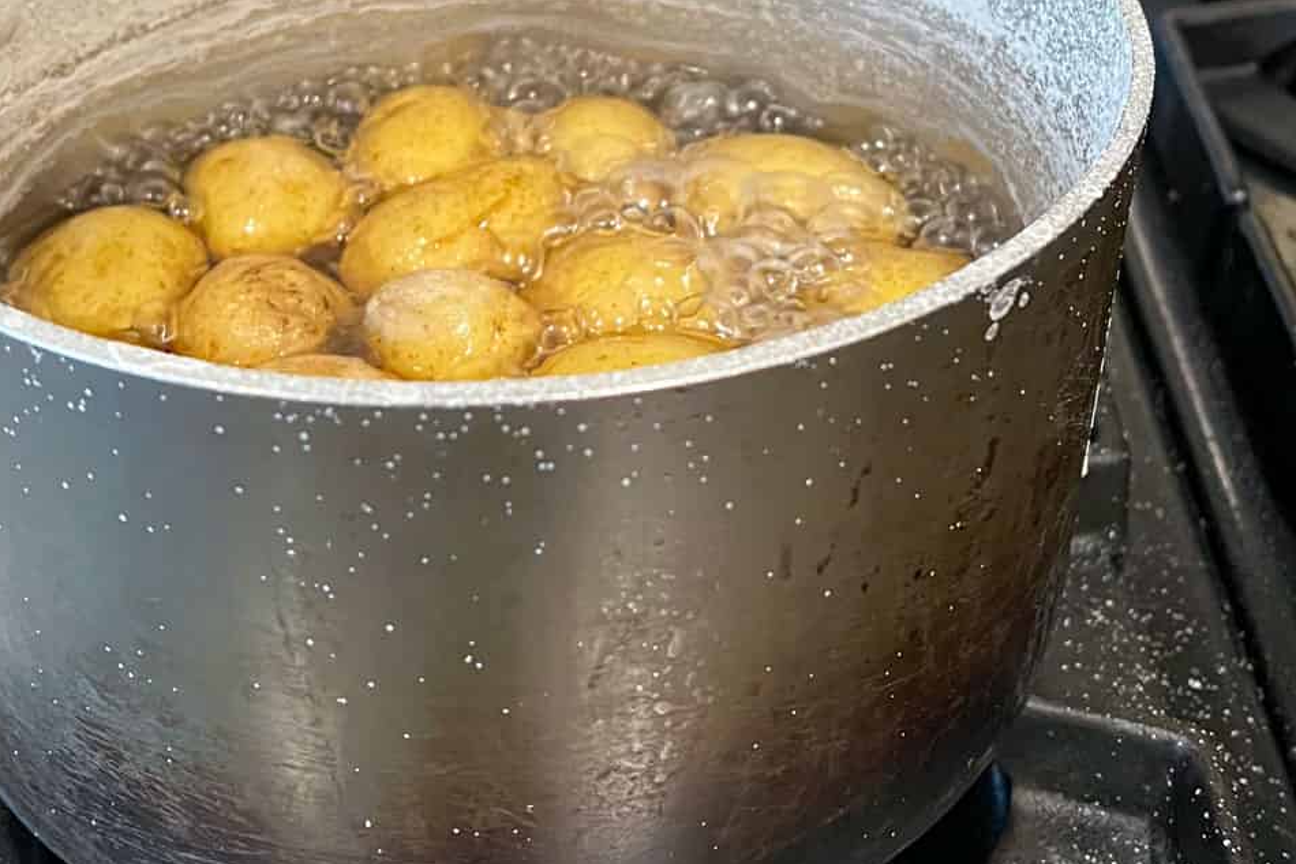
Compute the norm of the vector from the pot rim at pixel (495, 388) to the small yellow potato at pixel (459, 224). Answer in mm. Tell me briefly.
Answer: Roughly 160 millimetres.
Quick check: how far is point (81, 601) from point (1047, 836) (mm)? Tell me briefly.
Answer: About 196 millimetres apart.
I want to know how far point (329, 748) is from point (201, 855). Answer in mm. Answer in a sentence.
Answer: The distance is about 36 millimetres.
